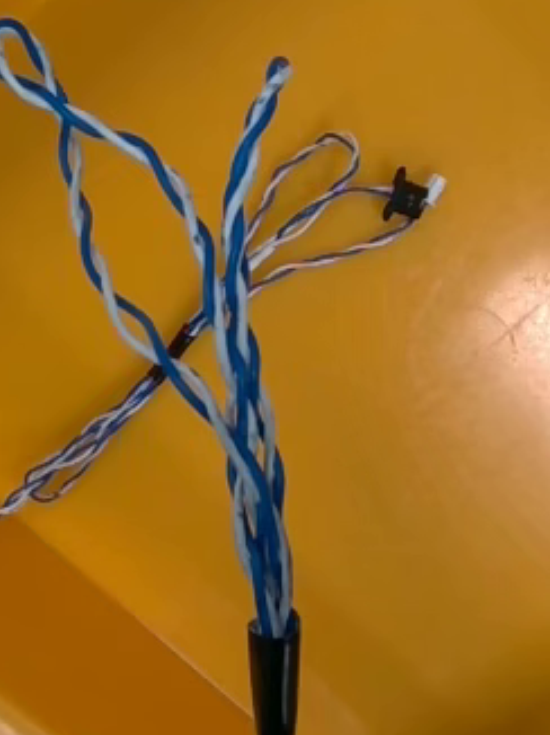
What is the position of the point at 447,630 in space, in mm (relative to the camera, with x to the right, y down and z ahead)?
(59, 89, 303)

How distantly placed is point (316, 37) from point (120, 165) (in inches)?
2.43

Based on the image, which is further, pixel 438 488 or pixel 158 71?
pixel 438 488

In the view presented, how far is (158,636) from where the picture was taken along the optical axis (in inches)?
11.43

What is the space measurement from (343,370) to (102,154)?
0.303 ft

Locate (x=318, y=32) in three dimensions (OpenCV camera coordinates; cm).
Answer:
(1.2, -8.8, 23.2)

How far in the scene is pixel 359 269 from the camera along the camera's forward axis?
25.5cm

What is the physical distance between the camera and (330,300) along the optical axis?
0.257 metres

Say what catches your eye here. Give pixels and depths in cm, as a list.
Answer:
- bin floor [546, 316]: 26.7 cm

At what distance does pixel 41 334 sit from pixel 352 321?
3.50 inches

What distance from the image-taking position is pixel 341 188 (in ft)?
0.800

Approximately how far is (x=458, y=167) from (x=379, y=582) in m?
0.135

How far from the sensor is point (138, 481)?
270 millimetres

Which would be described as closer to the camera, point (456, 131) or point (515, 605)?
point (456, 131)

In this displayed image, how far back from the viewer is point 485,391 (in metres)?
0.273

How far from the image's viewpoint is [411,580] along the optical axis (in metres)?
0.294

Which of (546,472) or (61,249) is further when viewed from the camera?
(546,472)

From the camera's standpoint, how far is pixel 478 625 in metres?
0.304
